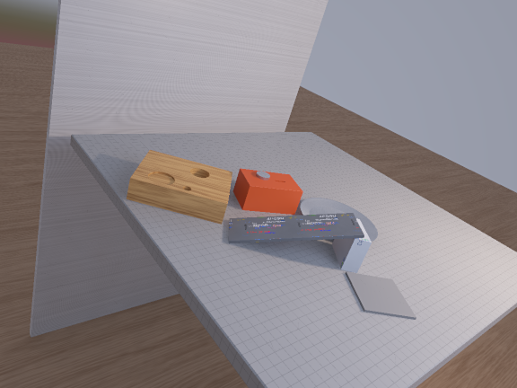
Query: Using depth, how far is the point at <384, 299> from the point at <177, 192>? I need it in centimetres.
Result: 41 cm
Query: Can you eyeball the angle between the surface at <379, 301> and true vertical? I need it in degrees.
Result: 90°
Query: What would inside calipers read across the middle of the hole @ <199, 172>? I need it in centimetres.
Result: 4 cm
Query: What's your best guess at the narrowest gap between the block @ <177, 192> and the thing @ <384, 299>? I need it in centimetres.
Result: 25 cm
